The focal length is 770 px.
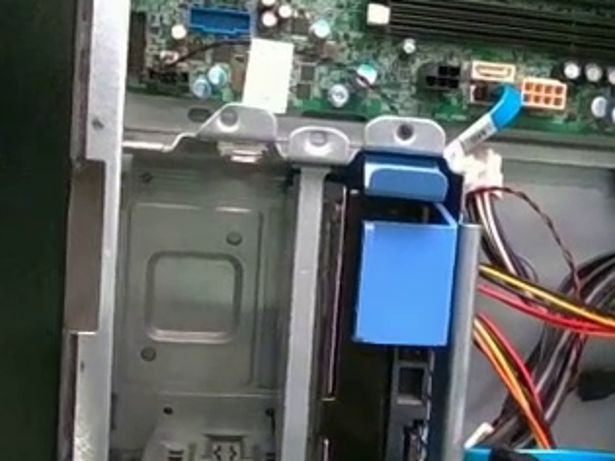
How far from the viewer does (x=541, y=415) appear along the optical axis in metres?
0.266

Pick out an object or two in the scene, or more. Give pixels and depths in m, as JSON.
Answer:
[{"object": "disk", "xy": [405, 415], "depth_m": 0.170}]

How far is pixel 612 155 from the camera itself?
1.045 ft

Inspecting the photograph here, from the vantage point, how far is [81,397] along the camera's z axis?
0.486 ft

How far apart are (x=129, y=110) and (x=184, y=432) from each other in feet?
0.418

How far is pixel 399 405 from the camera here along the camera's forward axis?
0.554 feet

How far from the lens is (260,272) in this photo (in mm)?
315

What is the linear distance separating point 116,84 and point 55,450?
6.7 cm

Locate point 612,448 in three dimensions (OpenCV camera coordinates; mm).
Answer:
(137, 98, 337)

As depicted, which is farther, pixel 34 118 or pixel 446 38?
pixel 446 38

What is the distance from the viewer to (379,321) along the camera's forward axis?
0.532ft

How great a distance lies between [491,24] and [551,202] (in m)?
0.080

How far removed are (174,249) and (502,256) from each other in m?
0.129

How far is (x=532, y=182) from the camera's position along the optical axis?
31.9 centimetres

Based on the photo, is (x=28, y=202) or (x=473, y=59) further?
(x=473, y=59)

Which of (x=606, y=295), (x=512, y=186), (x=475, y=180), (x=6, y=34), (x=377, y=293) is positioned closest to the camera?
(x=6, y=34)

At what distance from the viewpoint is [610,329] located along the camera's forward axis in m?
0.259

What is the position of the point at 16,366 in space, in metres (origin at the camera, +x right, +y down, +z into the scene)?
(-0.051, 0.024, 0.141)
